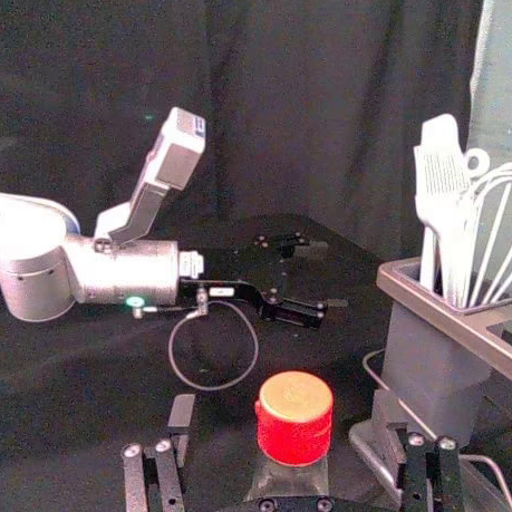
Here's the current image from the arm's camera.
- Tell me the width of the red cap at [295, 422] in the real world. A rough figure will do. Answer in a sentence.
- The true width of the red cap at [295, 422] is 3 cm.
- What's the distance from my viewpoint to the red cap at [295, 422]? A rough figure will do. Answer in a sentence.
- The z-distance from the camera to the red cap at [295, 422] is 16 cm.
